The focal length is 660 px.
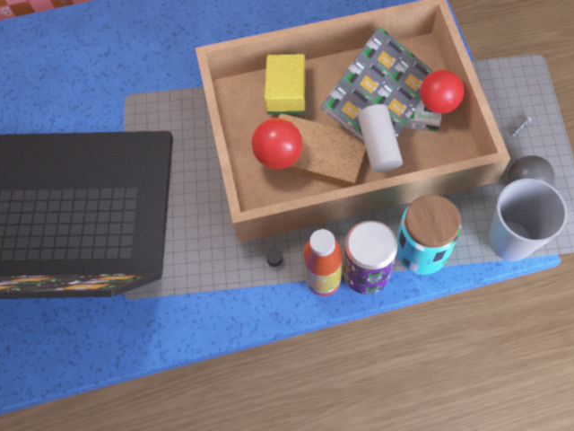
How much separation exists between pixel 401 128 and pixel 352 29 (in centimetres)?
18.5

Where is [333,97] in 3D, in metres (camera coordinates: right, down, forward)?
(0.068, -0.173, 0.973)

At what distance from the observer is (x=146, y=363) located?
3.020 ft

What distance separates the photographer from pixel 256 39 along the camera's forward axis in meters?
1.028

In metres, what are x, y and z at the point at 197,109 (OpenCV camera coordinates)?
(-0.143, -0.169, 1.073)

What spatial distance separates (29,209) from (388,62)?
585mm

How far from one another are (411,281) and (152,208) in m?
0.394

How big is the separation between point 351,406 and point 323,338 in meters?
0.169

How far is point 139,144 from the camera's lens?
3.412ft

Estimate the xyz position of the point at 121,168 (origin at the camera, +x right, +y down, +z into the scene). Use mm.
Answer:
(-252, -72, 1025)

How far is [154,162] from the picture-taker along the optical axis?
1.026m

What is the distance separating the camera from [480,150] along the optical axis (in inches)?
39.41

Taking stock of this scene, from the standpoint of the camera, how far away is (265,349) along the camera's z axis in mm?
1576

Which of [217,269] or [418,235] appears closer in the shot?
[418,235]

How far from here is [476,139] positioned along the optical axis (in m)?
1.006

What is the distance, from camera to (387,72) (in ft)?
3.322

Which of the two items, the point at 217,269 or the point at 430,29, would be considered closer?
the point at 217,269

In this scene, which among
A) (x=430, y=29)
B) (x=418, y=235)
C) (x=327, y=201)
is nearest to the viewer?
(x=418, y=235)

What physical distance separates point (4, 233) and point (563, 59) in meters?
1.541

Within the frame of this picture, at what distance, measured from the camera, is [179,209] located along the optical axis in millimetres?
1006

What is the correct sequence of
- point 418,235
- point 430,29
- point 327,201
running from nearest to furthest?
1. point 418,235
2. point 327,201
3. point 430,29

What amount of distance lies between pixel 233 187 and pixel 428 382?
0.832m
